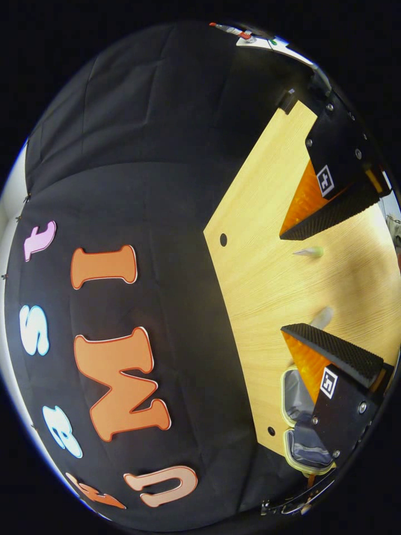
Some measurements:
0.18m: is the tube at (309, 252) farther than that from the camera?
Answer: Yep
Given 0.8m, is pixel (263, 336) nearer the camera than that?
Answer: Yep
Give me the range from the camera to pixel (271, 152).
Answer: Close to 0.397m.
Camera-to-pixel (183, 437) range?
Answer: That's 0.403m.
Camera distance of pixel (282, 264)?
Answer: 0.435m, roughly.
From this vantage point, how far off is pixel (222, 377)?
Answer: I'd estimate 0.584m.
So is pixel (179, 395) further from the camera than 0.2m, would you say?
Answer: Yep
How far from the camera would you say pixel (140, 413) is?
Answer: 0.389m or so.
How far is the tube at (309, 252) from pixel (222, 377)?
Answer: My estimate is 0.560m.
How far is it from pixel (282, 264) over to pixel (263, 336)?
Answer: It's about 0.252m.
